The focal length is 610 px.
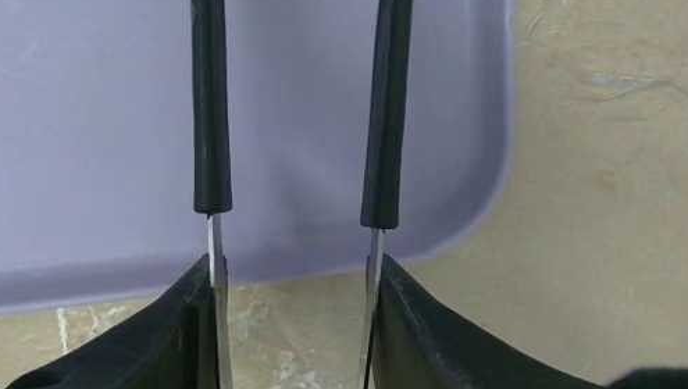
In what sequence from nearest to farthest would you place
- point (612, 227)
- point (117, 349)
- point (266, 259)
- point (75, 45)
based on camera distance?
point (117, 349) < point (75, 45) < point (266, 259) < point (612, 227)

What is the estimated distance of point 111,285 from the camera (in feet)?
0.56

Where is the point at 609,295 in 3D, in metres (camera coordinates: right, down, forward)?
(0.090, 0.034, 0.211)

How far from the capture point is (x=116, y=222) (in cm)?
16.7

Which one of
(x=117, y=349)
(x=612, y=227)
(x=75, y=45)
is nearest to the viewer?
(x=117, y=349)

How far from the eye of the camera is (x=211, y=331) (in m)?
0.11

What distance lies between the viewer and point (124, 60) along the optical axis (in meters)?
0.16

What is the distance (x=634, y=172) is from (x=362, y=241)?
0.09 metres

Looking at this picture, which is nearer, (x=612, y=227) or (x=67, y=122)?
(x=67, y=122)

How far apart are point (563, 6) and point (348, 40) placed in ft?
0.22

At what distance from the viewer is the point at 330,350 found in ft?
0.64

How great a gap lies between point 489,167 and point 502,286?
0.146 feet

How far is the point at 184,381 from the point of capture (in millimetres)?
86

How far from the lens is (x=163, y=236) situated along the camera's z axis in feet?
0.56

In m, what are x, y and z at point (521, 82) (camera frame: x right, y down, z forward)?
(0.053, -0.034, 0.187)

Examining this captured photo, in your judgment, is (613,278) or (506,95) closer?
(506,95)

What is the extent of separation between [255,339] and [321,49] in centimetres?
9.1

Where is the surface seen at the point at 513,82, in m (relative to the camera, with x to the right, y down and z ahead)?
(0.047, -0.031, 0.174)

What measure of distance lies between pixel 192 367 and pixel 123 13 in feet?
0.34

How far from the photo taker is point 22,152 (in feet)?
0.52

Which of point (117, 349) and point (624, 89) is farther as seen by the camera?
point (624, 89)

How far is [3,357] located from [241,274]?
2.99 inches

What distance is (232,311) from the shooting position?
18.5cm
